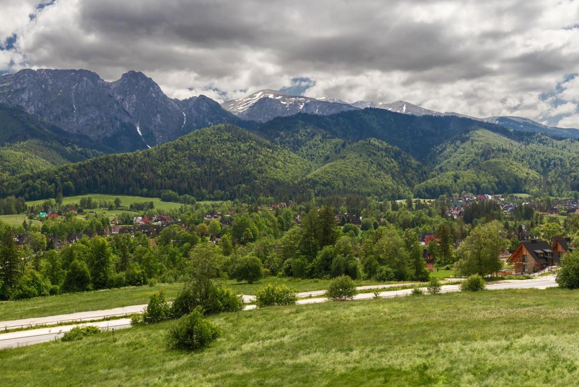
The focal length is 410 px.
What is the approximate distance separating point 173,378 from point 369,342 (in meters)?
13.7

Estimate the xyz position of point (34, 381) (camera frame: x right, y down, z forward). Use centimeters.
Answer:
(-1832, 1349, 2891)

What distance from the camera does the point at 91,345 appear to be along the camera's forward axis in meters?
38.2

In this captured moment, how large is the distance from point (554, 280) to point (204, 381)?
69.3m

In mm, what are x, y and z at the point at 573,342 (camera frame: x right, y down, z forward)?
(15445, 8152, 22220)

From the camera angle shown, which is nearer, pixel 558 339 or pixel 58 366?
pixel 558 339

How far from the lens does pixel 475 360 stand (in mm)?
21553

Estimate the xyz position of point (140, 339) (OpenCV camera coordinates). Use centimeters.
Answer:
(-1421, 1390, 3848)

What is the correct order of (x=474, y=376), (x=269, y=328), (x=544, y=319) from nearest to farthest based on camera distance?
(x=474, y=376), (x=544, y=319), (x=269, y=328)

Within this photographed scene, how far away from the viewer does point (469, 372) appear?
20.2m

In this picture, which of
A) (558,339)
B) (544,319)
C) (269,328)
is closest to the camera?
(558,339)

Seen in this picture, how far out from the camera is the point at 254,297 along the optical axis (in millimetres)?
64634

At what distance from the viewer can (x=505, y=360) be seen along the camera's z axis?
20785 mm

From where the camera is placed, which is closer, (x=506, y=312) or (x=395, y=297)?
(x=506, y=312)

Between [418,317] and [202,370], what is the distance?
1970 centimetres

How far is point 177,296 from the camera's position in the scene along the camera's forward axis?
4909cm

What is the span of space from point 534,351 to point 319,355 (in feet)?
41.7

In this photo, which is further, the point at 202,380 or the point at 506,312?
the point at 506,312

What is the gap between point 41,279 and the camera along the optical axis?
3073 inches

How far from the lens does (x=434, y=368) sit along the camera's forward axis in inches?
846

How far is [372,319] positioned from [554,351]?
59.7 ft

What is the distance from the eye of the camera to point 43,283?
3058 inches

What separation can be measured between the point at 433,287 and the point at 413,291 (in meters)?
2.77
